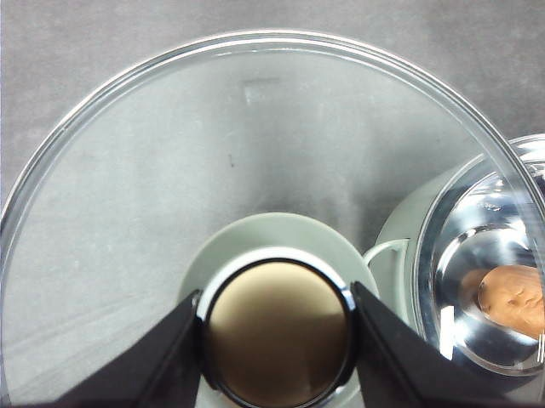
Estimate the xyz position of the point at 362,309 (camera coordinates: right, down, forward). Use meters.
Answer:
(0.022, 0.029, 0.107)

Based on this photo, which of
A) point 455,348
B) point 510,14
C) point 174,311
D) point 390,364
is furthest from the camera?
point 510,14

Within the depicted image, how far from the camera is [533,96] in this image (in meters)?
0.454

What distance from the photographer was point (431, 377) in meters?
0.077

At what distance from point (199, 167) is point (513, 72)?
15.17 inches

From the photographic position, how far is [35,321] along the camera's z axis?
388 millimetres

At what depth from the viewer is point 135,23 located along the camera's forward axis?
47.1 cm

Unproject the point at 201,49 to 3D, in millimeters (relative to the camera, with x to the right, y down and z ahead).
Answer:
(-37, -70, 176)

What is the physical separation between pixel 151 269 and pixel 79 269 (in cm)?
7.3

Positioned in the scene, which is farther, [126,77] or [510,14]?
[510,14]

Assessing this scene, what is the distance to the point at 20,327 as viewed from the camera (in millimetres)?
386

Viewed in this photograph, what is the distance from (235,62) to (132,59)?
0.121m

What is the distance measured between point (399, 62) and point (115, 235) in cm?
34.4

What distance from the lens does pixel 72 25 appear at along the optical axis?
469mm

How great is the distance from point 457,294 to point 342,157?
18.2 centimetres

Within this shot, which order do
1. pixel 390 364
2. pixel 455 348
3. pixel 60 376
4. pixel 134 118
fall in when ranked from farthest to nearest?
pixel 134 118 → pixel 60 376 → pixel 455 348 → pixel 390 364

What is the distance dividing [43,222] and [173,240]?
138mm

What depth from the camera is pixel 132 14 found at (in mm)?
474

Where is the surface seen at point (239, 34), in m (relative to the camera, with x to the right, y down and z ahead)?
(-0.020, -0.077, 0.176)

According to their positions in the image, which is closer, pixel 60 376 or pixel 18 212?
pixel 18 212

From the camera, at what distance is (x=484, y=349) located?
1.163ft

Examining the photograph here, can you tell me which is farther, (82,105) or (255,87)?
(255,87)

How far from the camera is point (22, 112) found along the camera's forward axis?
441 mm
